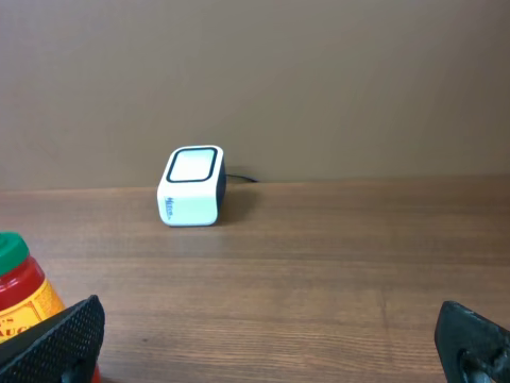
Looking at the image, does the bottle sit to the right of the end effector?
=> Nope
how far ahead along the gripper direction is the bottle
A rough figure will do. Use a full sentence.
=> To be level with the bottle, the gripper must still advance 9 cm.
